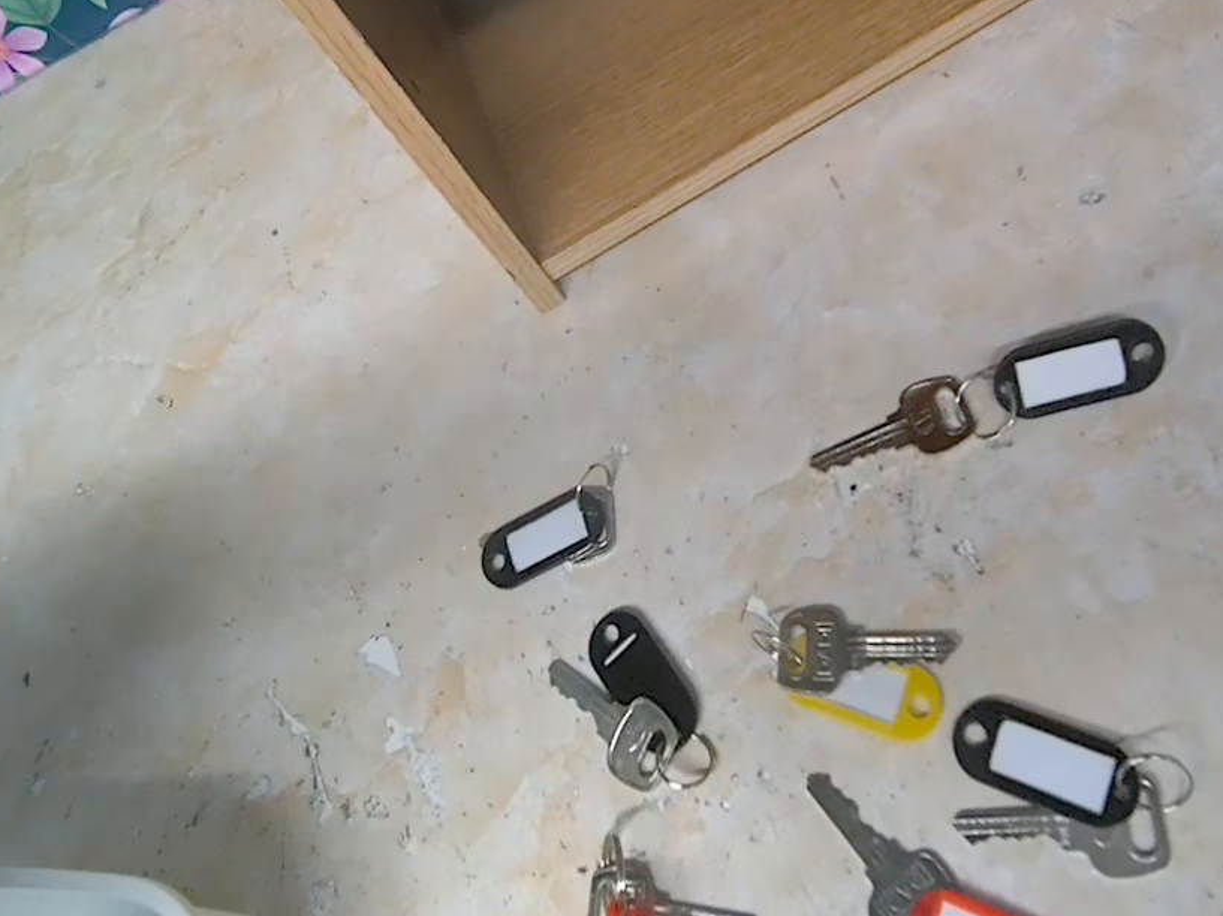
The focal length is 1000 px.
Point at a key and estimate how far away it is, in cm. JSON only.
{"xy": [936, 419], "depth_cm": 32.4}
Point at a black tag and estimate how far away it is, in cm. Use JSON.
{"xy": [1035, 756], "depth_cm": 27.6}
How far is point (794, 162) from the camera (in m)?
0.380
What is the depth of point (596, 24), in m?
0.425
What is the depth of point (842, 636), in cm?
30.7
